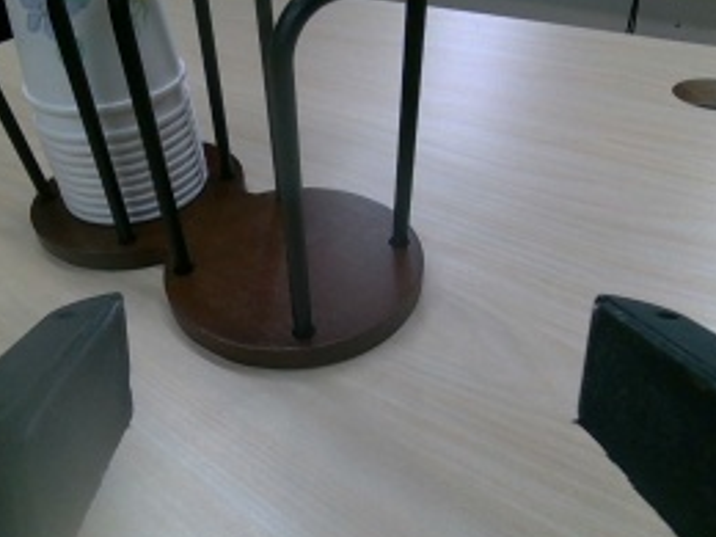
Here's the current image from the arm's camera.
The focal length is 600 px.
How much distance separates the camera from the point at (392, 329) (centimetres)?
22.5 cm
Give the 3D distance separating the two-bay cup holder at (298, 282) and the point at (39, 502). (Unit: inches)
5.3 in
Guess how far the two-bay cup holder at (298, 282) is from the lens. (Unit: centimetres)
19.4 cm
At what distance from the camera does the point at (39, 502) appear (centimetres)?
6.3 cm
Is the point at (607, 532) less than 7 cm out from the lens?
no
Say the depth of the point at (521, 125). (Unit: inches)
14.2 in
